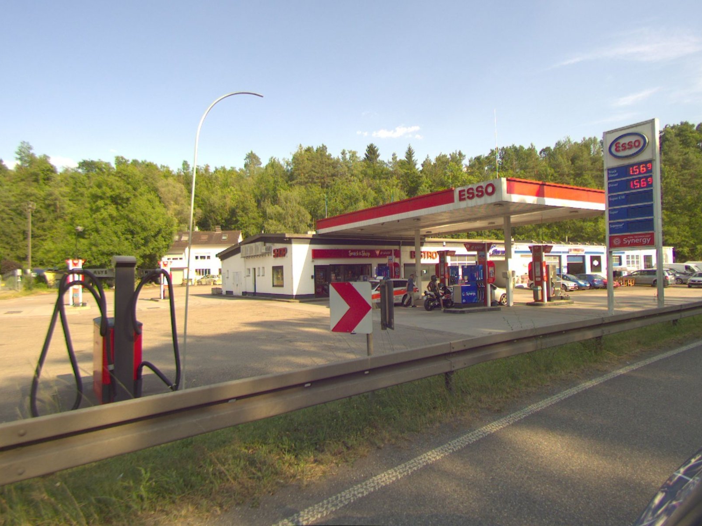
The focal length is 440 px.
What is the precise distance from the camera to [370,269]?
32.7 metres

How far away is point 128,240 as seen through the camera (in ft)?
190

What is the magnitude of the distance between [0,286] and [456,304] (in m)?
62.6

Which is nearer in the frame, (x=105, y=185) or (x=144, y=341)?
(x=144, y=341)

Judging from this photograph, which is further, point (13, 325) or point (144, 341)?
point (13, 325)

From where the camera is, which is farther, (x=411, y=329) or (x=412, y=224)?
(x=412, y=224)

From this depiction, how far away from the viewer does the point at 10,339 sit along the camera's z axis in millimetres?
13369

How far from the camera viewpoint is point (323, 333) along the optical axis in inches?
535

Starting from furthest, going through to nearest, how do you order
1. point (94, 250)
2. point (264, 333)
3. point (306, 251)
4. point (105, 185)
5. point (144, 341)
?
point (105, 185) > point (94, 250) > point (306, 251) > point (264, 333) > point (144, 341)

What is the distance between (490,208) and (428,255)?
1425 cm

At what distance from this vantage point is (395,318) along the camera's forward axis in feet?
57.3

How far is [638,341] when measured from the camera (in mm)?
7962

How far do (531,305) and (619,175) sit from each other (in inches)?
312

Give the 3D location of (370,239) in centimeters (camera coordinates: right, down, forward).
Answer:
(149, -169, 3251)

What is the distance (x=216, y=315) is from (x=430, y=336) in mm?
11371

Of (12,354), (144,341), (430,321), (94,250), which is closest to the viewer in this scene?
(12,354)

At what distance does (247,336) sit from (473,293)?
461 inches

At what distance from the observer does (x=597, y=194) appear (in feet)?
69.4

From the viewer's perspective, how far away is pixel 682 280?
49.3m

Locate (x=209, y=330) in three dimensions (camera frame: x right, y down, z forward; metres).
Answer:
(-4.91, 2.24, 14.96)

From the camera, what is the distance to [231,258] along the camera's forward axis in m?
39.3

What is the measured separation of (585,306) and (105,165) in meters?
59.2

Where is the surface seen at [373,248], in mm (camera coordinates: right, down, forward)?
(1672, -1003, 32389)
